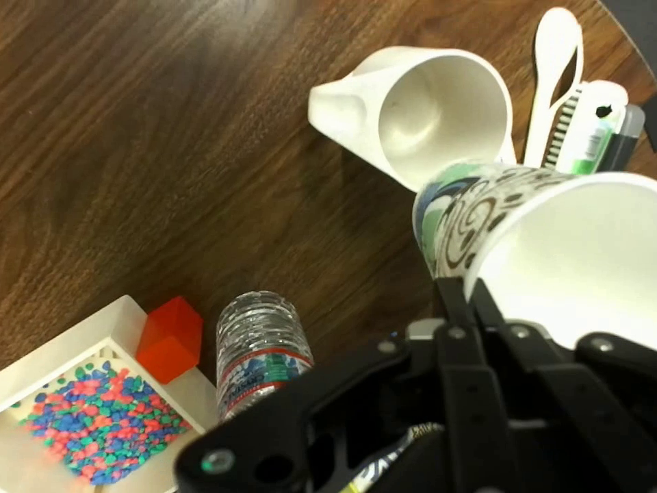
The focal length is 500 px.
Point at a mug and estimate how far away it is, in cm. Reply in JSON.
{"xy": [415, 111], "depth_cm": 37.1}
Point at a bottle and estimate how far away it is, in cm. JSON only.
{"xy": [263, 350], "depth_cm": 30.9}
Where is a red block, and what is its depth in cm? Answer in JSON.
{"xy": [168, 350], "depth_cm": 33.4}
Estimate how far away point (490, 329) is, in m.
0.134
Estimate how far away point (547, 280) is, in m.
0.221
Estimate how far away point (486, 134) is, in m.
0.311
